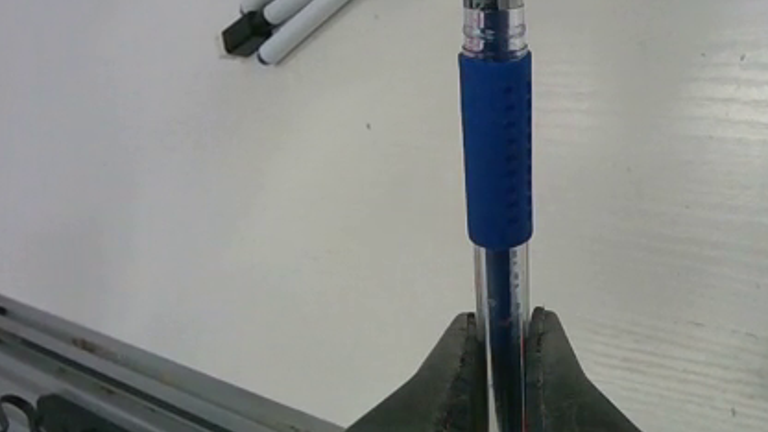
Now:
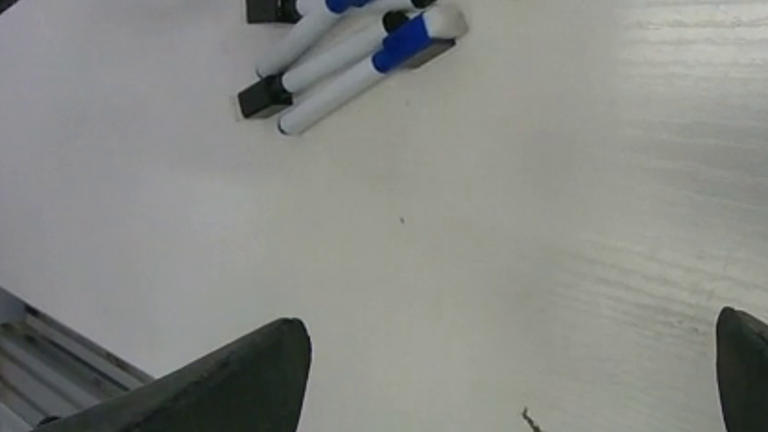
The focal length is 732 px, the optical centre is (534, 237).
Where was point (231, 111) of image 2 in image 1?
[216, 48]
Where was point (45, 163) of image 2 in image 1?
[29, 146]
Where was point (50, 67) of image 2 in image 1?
[44, 51]
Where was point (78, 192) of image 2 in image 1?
[60, 168]
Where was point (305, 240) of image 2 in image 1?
[277, 166]
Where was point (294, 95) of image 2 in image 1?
[274, 26]
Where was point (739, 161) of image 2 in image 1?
[662, 9]
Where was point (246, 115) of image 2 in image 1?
[229, 50]
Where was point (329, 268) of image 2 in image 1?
[299, 188]
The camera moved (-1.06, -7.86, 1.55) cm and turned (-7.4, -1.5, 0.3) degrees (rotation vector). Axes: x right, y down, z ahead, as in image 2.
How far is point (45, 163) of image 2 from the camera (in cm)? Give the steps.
In image 1: (29, 146)
Lens distortion: too large to triangulate
Depth ≈ 49.7 cm
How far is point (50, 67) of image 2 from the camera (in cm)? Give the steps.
In image 1: (44, 51)
Lens distortion: too large to triangulate
Depth ≈ 47.0 cm
